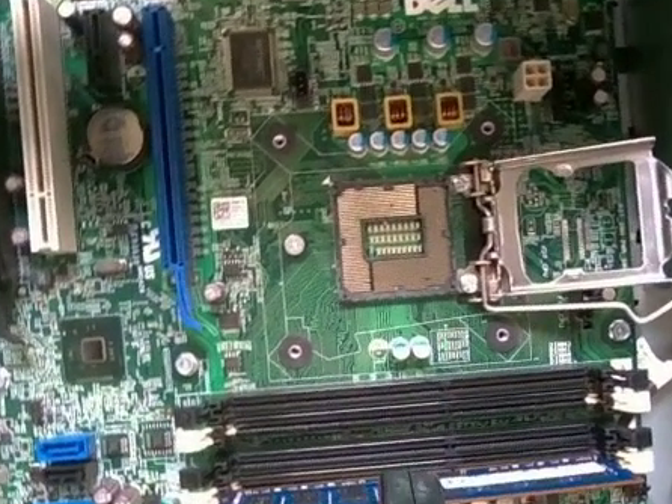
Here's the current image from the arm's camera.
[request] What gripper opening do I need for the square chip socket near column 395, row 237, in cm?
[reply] Close to 4.0 cm.
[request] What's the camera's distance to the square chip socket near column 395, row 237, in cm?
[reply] Estimated at 21.4 cm.
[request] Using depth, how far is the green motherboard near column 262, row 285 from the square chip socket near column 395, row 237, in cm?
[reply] The distance is about 5.1 cm.
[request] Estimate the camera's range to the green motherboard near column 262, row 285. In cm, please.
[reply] Depth: 21.4 cm.
